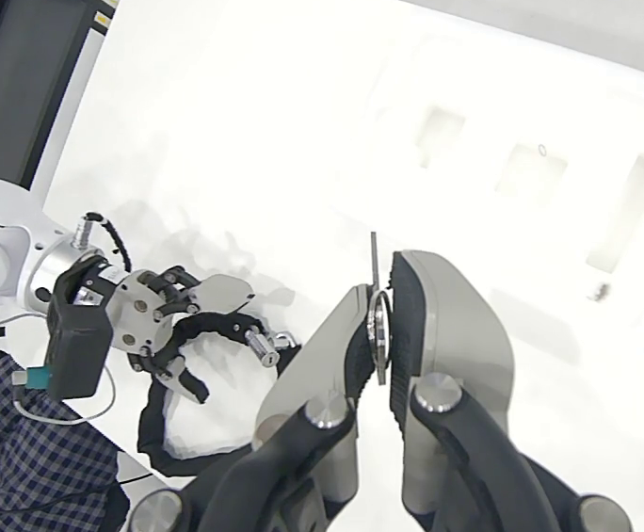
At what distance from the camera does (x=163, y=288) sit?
1.402 ft

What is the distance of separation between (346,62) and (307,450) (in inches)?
18.20

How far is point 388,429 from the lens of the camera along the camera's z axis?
0.434 metres

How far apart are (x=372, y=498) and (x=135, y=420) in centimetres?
30.8

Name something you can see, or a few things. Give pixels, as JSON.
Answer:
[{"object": "key", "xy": [375, 324]}]

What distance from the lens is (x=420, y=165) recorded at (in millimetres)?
405

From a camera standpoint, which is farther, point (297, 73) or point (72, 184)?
point (72, 184)

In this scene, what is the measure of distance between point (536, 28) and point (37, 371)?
1110mm

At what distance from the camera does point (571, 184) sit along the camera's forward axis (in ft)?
1.139

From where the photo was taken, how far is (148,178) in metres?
0.586

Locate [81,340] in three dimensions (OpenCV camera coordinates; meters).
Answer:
(-0.164, 0.051, 0.333)

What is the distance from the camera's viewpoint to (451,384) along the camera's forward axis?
0.273 ft

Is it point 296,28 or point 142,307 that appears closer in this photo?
point 142,307

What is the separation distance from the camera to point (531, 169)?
0.363 m

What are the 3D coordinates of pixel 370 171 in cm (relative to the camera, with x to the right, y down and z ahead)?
(4.4, -8.7, 42.1)

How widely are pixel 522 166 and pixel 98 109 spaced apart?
0.538 metres

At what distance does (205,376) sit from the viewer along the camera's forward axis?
0.531m

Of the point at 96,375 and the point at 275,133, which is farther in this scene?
the point at 275,133
